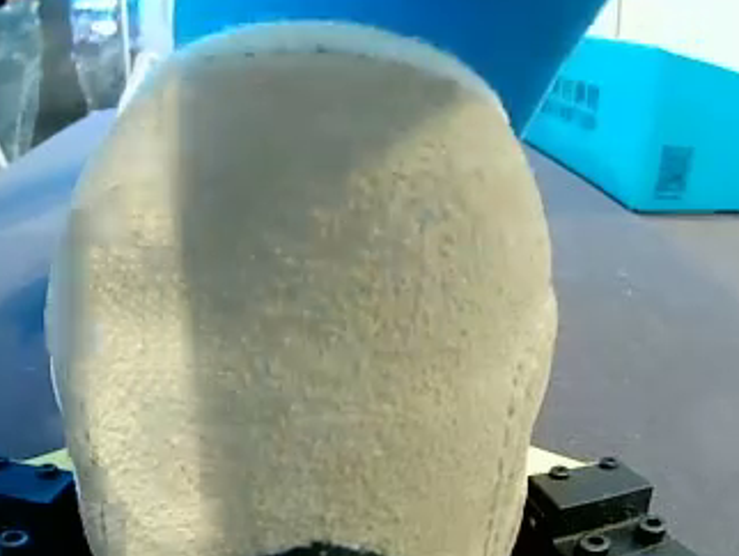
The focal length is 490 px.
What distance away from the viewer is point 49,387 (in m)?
0.168

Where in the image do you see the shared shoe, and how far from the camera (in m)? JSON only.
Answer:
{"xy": [297, 341], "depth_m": 0.055}

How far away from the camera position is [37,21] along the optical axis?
1594mm

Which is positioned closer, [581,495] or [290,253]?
[290,253]

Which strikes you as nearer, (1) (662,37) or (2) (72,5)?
(2) (72,5)

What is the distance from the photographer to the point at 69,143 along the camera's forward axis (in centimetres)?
54.0

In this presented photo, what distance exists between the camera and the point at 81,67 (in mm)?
1739

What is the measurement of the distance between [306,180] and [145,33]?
2.167 meters

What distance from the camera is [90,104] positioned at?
5.978 feet

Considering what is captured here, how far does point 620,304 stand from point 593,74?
266 mm

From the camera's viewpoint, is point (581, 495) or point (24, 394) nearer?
point (581, 495)

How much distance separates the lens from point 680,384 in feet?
0.613

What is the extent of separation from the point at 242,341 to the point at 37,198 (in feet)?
1.405

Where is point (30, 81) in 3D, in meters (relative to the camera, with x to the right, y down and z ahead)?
(-1.559, -0.923, 1.715)

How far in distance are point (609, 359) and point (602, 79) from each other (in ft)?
1.000

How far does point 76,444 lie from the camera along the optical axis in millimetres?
55

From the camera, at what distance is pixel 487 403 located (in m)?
0.062

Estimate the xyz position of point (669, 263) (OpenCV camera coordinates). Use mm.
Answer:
(210, -8, 291)
